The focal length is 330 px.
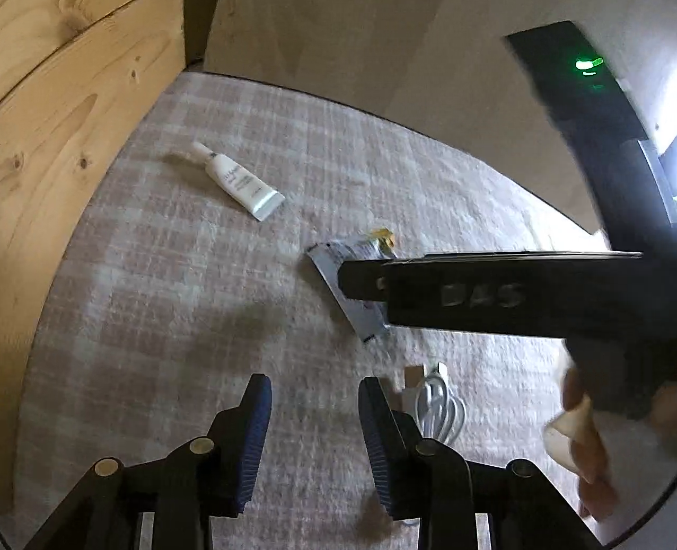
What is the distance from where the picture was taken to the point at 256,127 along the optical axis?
21.1 cm

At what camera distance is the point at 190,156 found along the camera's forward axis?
0.180 m

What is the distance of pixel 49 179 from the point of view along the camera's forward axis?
101 mm

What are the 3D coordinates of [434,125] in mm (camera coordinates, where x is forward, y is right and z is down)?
(287, 96, -147)

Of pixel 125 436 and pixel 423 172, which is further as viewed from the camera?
pixel 423 172

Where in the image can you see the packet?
(336,264)

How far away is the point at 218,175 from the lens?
17.6 centimetres

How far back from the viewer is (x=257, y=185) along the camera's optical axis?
0.184m

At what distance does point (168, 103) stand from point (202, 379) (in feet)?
0.661

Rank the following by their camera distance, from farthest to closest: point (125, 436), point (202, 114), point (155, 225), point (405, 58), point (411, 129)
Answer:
point (411, 129) → point (405, 58) → point (202, 114) → point (155, 225) → point (125, 436)

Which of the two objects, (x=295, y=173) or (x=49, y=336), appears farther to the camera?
(x=295, y=173)

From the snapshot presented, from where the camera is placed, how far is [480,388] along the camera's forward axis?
183 mm

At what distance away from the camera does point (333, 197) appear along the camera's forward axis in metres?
0.204

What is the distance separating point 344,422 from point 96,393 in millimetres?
119

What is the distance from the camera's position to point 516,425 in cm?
18.1

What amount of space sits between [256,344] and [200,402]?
38 millimetres

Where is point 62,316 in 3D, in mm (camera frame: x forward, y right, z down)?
(115, -133, 18)

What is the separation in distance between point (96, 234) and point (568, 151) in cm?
44.6
